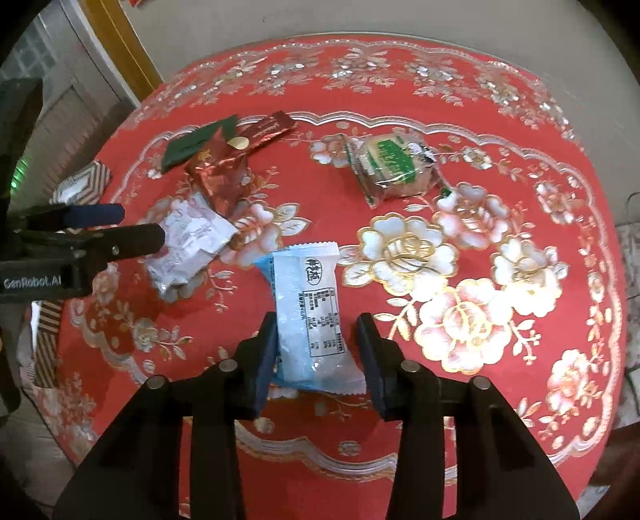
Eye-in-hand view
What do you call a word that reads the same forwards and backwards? A palindrome
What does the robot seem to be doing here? Picking up small wrapped packets
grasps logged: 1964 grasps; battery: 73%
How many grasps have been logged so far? 1964 grasps have been logged.
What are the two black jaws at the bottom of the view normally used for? Gripping and lifting objects
Can you tell if the red flowered tablecloth at (373, 438) is closer to the camera than the spot at (175, 233)? yes
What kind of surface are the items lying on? They're on a round table with a red, flower-patterned cover.
